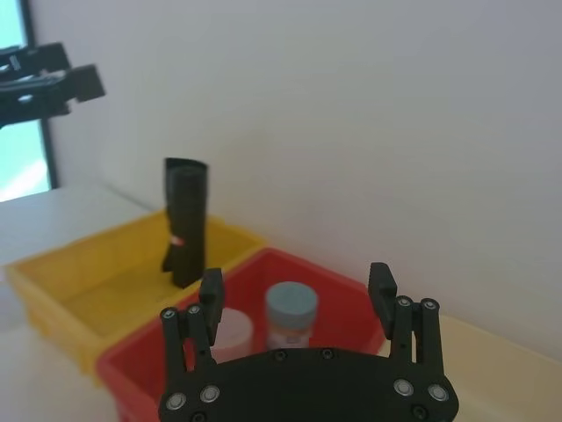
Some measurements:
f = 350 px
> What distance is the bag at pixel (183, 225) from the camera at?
15 inches
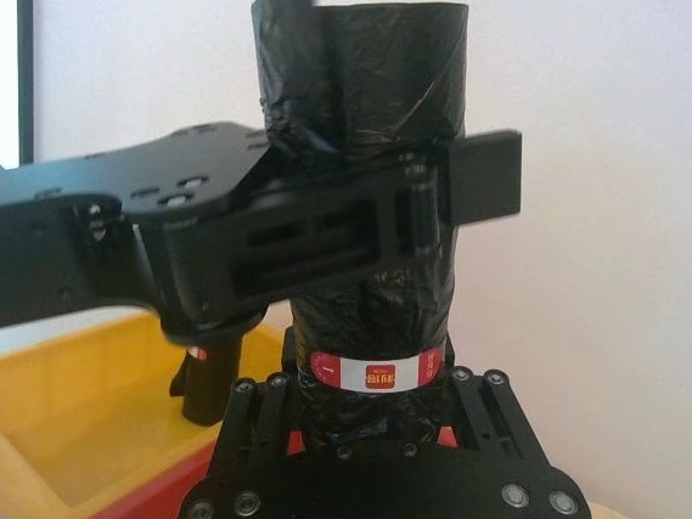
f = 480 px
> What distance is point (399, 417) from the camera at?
5 inches
